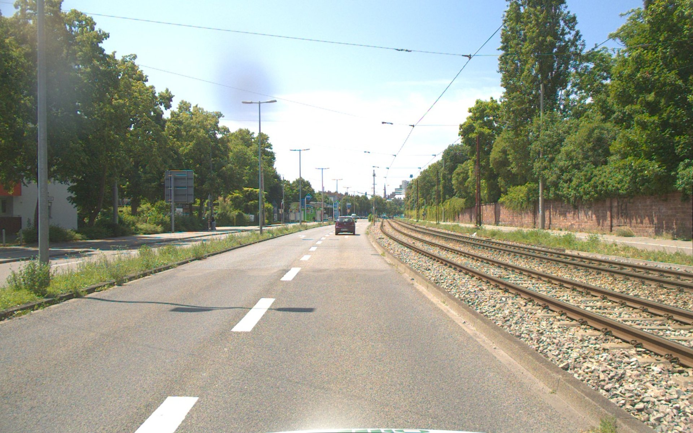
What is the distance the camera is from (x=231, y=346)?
22.6ft

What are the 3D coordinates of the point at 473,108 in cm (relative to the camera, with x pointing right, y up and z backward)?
(1285, 1054, -6186)

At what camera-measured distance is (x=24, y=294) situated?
9.54 meters

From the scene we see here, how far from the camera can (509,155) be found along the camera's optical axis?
47042 mm

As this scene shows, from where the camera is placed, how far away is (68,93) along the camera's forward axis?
32.7 m

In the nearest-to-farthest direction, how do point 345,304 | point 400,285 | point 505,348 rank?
point 505,348
point 345,304
point 400,285

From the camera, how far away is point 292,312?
31.0 feet

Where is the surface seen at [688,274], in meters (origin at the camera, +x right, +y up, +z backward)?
(8.16, -1.42, -14.14)

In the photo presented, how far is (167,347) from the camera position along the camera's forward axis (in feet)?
22.9

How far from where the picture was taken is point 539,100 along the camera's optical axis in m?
44.1

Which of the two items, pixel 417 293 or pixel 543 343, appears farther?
pixel 417 293

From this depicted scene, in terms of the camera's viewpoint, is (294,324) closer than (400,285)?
Yes

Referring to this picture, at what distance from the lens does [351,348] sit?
22.9 ft

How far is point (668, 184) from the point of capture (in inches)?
983

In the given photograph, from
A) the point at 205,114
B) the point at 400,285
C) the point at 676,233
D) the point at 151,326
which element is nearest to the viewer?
the point at 151,326

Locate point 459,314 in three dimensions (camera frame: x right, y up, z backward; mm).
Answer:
(1686, -1519, -9171)

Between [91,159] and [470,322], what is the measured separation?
33049 mm

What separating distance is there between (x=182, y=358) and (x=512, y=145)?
4438cm

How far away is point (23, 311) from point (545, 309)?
314 inches

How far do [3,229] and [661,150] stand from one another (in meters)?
43.1

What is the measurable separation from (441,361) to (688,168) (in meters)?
22.0

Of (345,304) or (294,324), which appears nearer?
(294,324)

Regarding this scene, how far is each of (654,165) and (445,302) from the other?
18512 millimetres
